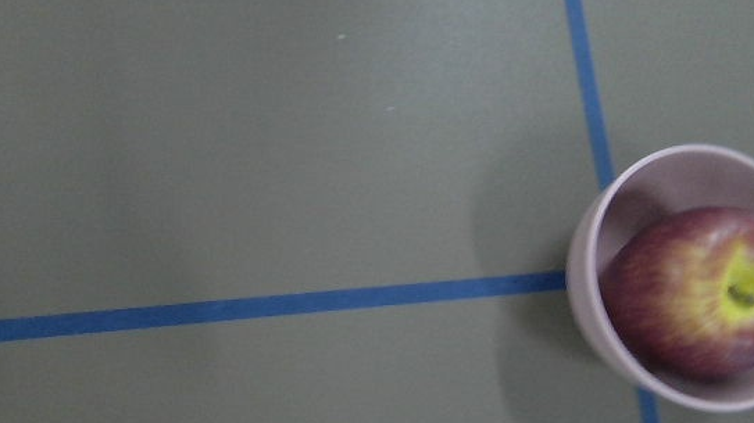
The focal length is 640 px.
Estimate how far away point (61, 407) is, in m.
0.286
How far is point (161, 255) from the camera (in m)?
0.300
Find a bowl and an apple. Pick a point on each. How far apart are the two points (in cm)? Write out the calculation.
Bowl: pixel (681, 178), depth ≈ 30.0 cm
Apple: pixel (697, 290), depth ≈ 27.4 cm
Offset across the image ≈ 5.3 cm
Depth offset = 30.0 − 27.4 = 2.6 cm
Total distance = √(offset across the image² + depth offset²) = √(5.3² + 2.6²) = 5.9 cm
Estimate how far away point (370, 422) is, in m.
0.305
